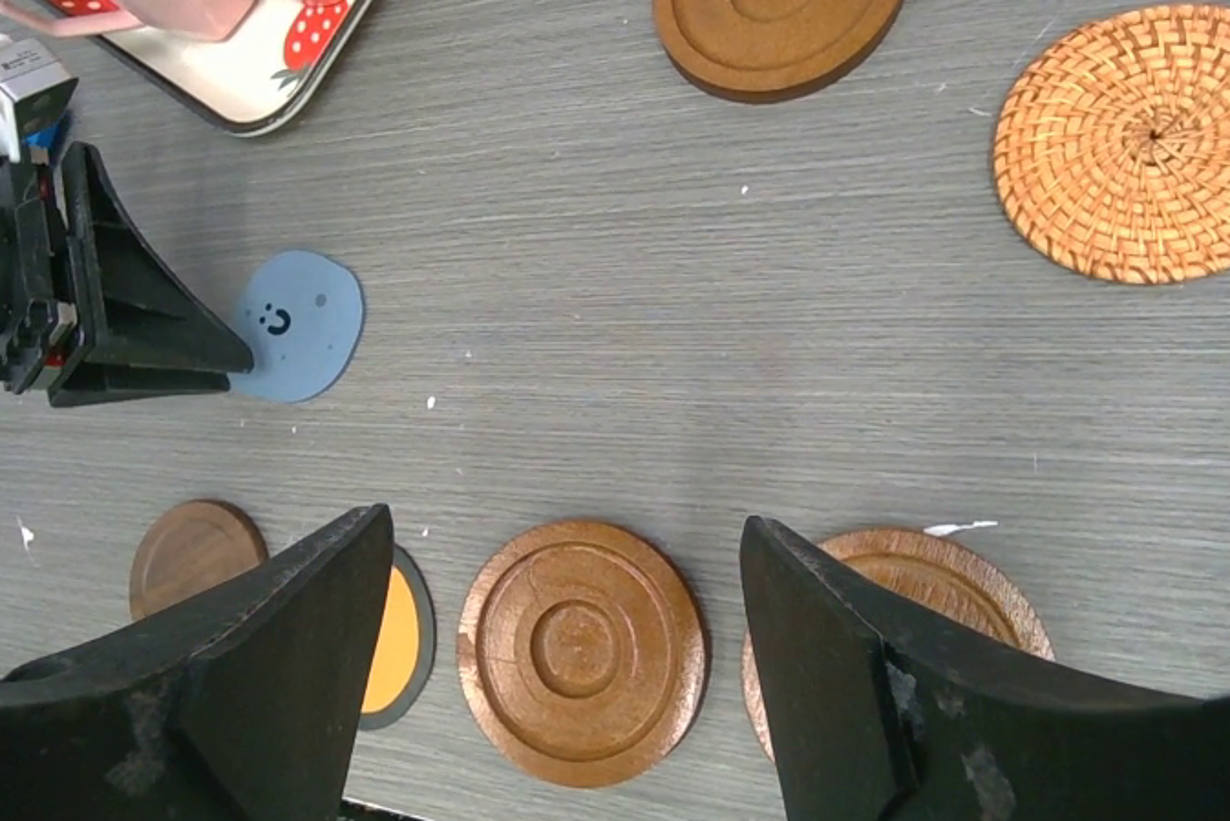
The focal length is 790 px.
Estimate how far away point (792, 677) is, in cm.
11.5
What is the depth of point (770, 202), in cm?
33.7
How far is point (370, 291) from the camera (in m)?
0.40
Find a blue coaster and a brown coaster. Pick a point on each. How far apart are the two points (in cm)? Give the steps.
Blue coaster: pixel (298, 315), depth ≈ 41.4 cm
Brown coaster: pixel (578, 635), depth ≈ 33.6 cm
Offset across the image ≈ 20.9 cm
Depth offset = 41.4 - 33.6 = 7.8 cm
Total distance = √(offset across the image² + depth offset²) = √(20.9² + 7.8²) = 22.3 cm
